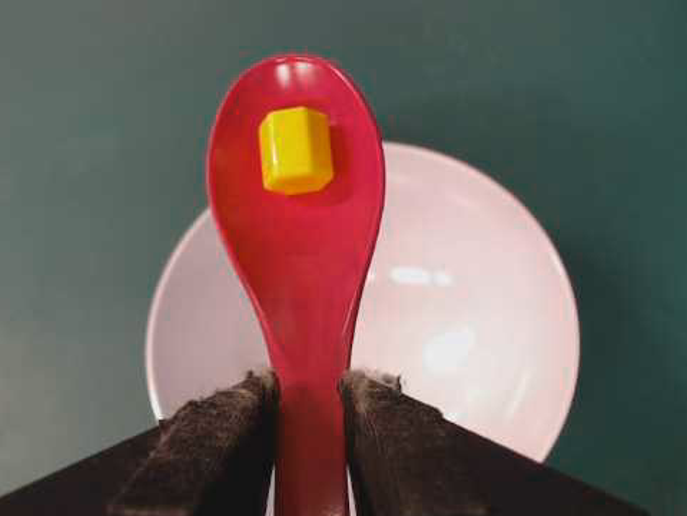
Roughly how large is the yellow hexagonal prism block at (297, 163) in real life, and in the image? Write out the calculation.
Real size ~ 1.4 cm
Edges: (292, 108), (300, 194)
Size in pixels = sqrt((300 - 292)**2 + (194 - 108)**2) = 86 px
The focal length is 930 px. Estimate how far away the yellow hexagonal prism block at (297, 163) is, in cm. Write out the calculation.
Depth = focal length * real size / size in pixels = 930 * 1.4 / 86 = 15.1 cm
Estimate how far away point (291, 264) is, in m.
0.156
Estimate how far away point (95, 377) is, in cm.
41.0
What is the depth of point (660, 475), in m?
0.371
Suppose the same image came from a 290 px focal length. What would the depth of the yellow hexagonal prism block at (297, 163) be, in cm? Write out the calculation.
Depth = focal length * real size / size in pixels = 290 * 1.4 / 86 = 4.7 cm
